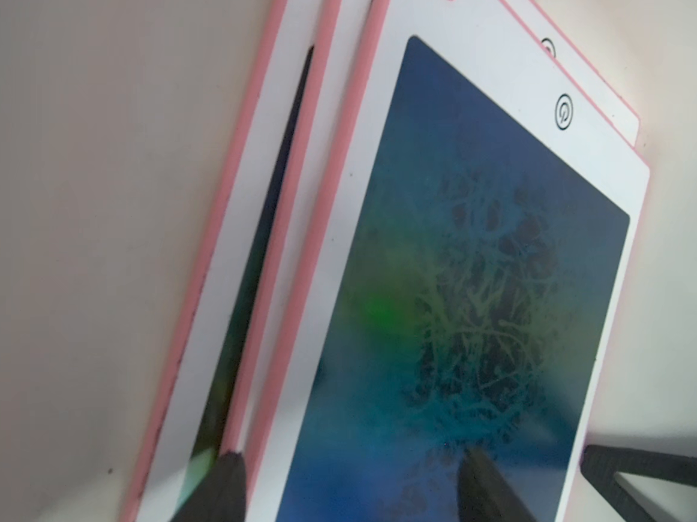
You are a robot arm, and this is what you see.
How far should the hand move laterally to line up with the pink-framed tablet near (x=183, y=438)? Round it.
left by 4cm
